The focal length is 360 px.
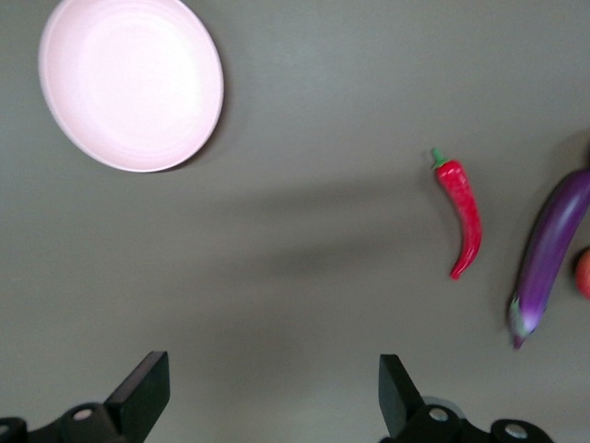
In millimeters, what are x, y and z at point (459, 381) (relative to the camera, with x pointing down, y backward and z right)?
(229, -521, 237)

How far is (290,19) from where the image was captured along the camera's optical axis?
394 mm

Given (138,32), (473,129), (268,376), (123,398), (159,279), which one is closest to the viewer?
(123,398)

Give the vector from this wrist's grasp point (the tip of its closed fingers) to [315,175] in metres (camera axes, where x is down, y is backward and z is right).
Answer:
(-0.123, -0.277, 0.032)

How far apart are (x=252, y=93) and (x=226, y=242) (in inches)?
7.35

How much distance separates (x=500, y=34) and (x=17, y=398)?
0.817 meters

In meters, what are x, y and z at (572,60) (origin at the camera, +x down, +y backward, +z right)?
(-0.187, -0.402, 0.310)

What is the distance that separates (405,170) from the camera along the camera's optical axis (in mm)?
438

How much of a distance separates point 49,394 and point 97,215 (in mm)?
302

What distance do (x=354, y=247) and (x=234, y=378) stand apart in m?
0.264

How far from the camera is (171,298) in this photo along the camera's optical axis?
489mm

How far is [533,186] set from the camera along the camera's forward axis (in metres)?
0.442

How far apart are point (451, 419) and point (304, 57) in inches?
15.45

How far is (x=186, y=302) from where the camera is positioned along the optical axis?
490 mm

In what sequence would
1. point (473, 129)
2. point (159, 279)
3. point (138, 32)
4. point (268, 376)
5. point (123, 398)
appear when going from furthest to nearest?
point (268, 376)
point (159, 279)
point (473, 129)
point (138, 32)
point (123, 398)

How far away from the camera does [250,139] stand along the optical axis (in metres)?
0.430

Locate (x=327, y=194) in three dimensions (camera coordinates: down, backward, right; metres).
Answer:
(-0.039, -0.447, 0.037)

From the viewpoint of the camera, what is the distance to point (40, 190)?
1.477 feet

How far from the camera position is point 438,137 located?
0.427 metres

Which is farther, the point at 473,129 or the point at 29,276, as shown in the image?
the point at 29,276

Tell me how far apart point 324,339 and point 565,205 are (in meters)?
0.344

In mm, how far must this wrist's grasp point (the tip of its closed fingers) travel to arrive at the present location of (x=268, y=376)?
391

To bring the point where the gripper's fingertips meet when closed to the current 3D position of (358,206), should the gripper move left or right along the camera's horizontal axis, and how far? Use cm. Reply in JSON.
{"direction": "right", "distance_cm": 8.6}

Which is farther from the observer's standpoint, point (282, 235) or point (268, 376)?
point (268, 376)

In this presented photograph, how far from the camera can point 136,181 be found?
44.5 cm

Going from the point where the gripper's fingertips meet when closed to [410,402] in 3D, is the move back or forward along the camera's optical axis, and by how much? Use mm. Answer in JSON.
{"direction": "back", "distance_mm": 50}
